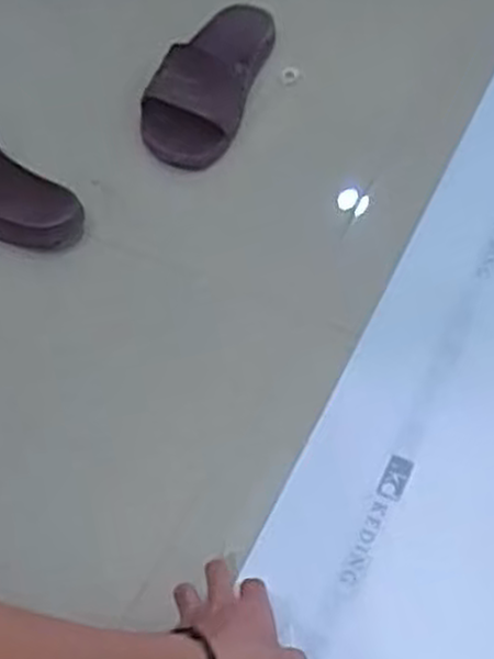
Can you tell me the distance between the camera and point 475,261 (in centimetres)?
79.5

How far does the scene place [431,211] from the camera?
825mm

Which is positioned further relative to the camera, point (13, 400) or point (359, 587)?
point (13, 400)

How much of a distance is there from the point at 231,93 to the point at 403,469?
426mm

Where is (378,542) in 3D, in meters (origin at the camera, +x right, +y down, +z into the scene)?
(0.098, 0.160, 0.638)

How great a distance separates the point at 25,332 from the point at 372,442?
1.672 ft

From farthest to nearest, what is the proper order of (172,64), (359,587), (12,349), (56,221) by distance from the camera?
(12,349)
(172,64)
(56,221)
(359,587)

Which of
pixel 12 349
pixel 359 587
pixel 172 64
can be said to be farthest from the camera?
pixel 12 349

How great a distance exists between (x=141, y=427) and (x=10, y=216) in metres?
0.383

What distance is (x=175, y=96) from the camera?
0.888m

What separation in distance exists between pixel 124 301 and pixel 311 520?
1.525 feet

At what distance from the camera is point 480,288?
78.1 centimetres

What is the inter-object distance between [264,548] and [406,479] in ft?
0.416

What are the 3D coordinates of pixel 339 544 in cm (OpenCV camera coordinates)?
(6.9, 16.1, 63.4)

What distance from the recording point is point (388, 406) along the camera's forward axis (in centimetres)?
70.6

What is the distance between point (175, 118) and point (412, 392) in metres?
0.377

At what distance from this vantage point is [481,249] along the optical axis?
31.70 inches

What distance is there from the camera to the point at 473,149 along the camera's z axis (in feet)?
2.873

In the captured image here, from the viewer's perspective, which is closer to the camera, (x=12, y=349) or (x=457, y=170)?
(x=457, y=170)

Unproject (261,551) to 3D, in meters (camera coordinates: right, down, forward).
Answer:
(0.011, 0.168, 0.634)

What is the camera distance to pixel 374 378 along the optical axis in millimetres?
721

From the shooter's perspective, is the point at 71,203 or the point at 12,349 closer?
the point at 71,203

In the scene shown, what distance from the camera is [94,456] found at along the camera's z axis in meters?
1.116
